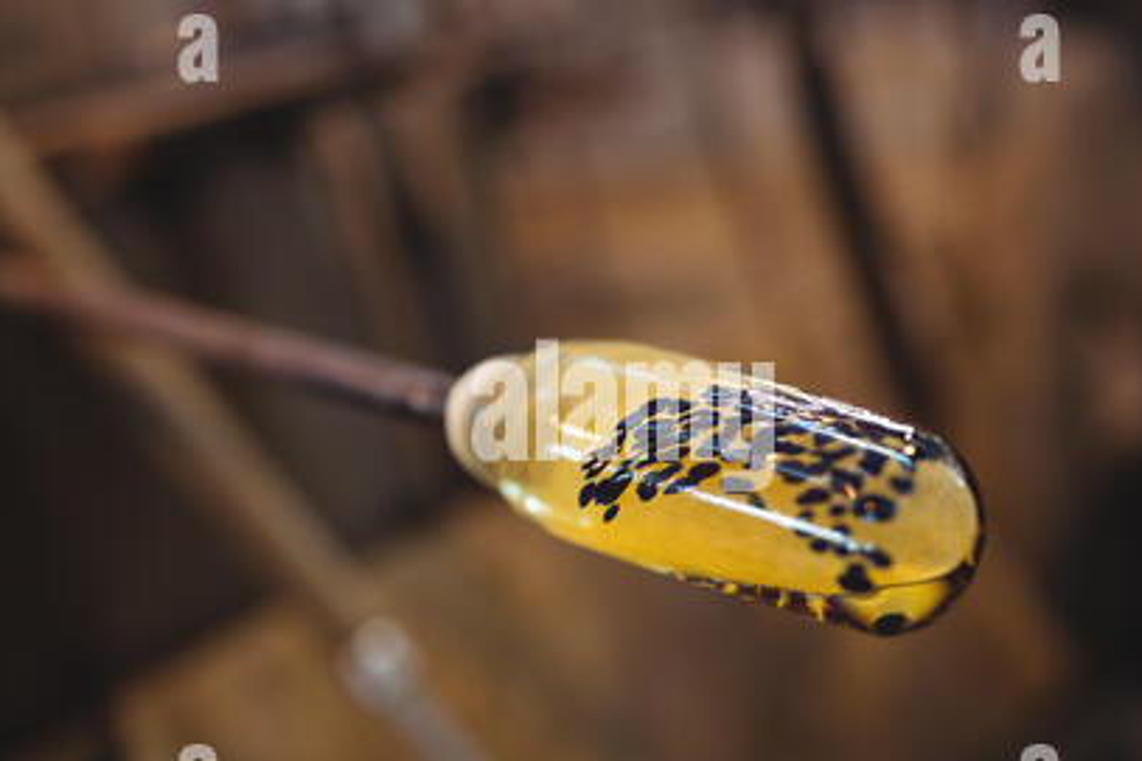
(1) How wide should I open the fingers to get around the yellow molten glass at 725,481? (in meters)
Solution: I'd put it at 0.058 m.
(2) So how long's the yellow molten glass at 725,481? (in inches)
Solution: It's 5.9 in long.
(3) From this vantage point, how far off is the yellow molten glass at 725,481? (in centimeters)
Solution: I'd estimate 38.6 cm.
